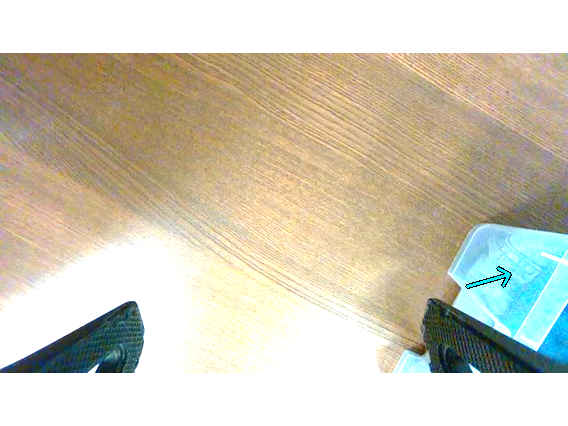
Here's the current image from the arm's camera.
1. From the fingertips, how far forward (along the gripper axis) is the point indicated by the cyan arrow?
About 12.7 centimetres.
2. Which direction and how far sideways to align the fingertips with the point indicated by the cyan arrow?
Right 19.3 centimetres.
